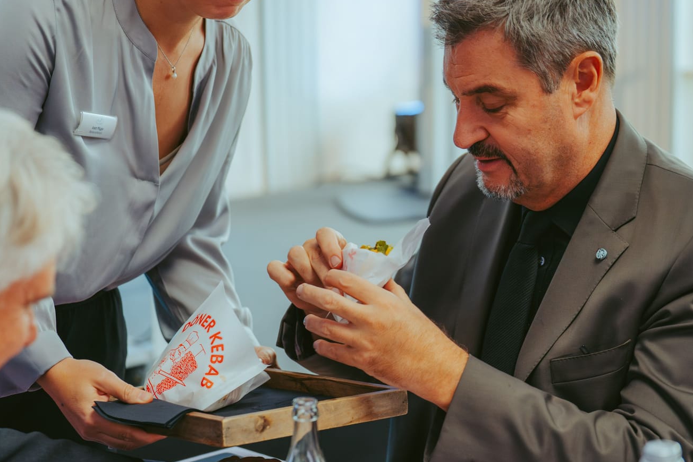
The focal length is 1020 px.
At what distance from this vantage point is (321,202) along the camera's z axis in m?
4.81

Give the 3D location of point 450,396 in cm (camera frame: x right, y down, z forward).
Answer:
(16, 25, 153)

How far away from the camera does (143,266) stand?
2081 mm

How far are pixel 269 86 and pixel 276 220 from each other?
23.4 inches

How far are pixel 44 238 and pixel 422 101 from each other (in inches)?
174

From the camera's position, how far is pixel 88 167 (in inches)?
74.5

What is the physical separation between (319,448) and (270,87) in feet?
11.2

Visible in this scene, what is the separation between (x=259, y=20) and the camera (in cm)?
435

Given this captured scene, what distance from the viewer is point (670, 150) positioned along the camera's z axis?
665 cm

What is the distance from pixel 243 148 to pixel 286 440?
1.26 m

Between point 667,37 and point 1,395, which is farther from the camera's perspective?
point 667,37

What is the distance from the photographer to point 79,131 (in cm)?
187

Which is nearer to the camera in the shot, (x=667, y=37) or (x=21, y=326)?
(x=21, y=326)

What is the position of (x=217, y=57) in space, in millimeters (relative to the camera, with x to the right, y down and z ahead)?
(-267, -358, 2102)

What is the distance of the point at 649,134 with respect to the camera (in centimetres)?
659

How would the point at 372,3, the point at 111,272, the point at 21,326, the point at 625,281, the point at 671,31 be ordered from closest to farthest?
the point at 21,326, the point at 625,281, the point at 111,272, the point at 372,3, the point at 671,31

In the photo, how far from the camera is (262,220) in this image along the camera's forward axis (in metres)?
4.51

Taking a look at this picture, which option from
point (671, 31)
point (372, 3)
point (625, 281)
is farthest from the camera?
point (671, 31)

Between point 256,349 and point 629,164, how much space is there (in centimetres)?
72

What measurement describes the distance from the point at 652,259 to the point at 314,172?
10.4ft

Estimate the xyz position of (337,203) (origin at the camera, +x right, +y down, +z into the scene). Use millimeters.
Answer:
(-45, -134, 4908)

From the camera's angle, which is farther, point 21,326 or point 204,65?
point 204,65

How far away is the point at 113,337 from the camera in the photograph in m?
2.15
